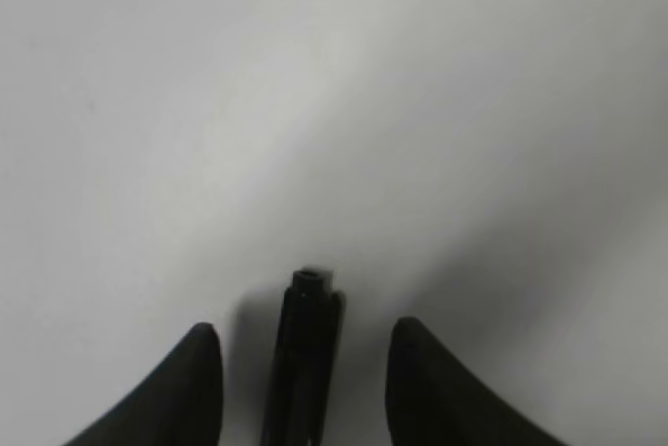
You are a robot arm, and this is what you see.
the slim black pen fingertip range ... 0.012 m.
